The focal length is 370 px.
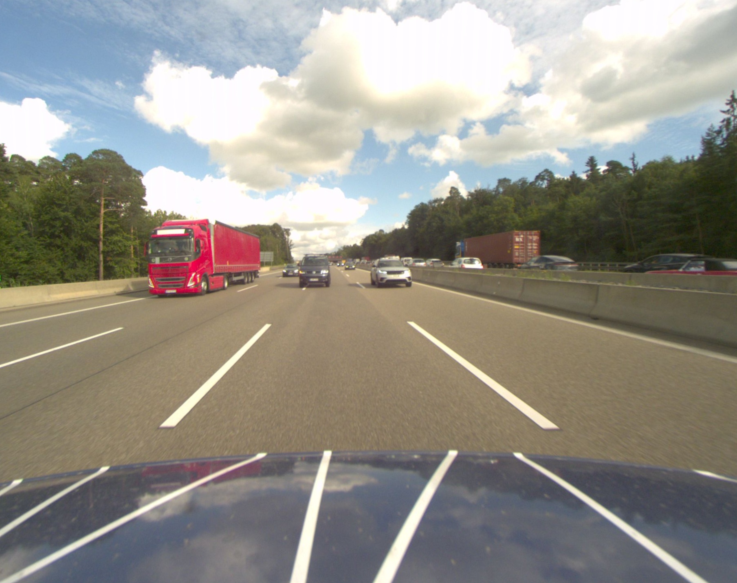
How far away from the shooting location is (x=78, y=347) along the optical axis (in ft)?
24.0

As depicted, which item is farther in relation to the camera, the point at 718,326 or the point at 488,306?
the point at 488,306

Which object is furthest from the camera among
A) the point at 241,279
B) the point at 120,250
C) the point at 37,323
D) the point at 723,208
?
the point at 120,250

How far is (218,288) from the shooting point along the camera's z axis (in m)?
20.5

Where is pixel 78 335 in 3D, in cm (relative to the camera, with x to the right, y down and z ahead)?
(-731, 111, 859)

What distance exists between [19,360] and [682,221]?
65.7 meters

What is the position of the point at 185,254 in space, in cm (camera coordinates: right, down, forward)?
(-896, -181, 1697)

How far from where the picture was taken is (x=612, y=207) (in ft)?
211

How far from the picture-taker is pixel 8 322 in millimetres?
10749

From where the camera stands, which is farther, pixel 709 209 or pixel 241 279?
pixel 709 209

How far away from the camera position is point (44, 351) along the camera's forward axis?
6997 mm

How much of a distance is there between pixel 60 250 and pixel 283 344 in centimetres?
5967

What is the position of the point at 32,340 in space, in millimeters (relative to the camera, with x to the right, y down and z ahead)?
(-8059, 1170, 8085)

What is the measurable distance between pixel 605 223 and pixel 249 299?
6902 centimetres

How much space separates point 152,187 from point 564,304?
256 ft

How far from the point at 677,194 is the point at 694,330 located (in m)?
63.1

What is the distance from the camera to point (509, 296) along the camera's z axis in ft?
46.1

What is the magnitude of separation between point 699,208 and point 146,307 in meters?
62.3

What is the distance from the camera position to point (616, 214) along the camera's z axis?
224ft

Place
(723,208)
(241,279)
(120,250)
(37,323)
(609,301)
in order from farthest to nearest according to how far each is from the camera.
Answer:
(120,250) → (723,208) → (241,279) → (37,323) → (609,301)

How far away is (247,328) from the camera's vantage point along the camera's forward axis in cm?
939

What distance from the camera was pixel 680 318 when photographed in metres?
7.59

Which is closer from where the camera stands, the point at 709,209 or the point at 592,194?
the point at 709,209
